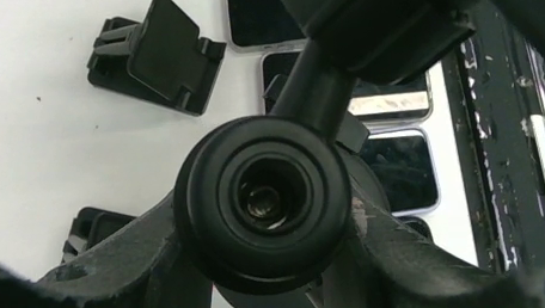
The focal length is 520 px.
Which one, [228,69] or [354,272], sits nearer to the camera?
[354,272]

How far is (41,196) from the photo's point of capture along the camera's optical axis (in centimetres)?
46.1

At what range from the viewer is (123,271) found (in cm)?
7.5

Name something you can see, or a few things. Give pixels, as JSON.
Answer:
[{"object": "ball knob", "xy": [263, 197]}]

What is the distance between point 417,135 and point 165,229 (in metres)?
0.383

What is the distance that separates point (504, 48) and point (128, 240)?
1.503 ft

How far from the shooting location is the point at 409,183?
440 millimetres

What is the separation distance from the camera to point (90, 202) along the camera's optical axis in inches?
18.07

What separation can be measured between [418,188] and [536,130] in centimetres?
12.0

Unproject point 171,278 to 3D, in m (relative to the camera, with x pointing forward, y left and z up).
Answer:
(0.086, 0.016, -0.020)

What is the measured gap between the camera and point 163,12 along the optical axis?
15.23 inches

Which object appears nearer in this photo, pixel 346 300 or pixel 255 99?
pixel 346 300

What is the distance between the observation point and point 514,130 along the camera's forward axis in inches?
17.85

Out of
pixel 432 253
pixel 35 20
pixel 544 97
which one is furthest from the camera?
pixel 35 20

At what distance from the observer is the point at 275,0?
47.6 centimetres

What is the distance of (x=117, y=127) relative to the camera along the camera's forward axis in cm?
46.9

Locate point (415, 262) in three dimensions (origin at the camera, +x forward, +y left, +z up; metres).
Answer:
(0.079, -0.021, -0.016)

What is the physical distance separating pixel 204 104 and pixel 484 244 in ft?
0.877
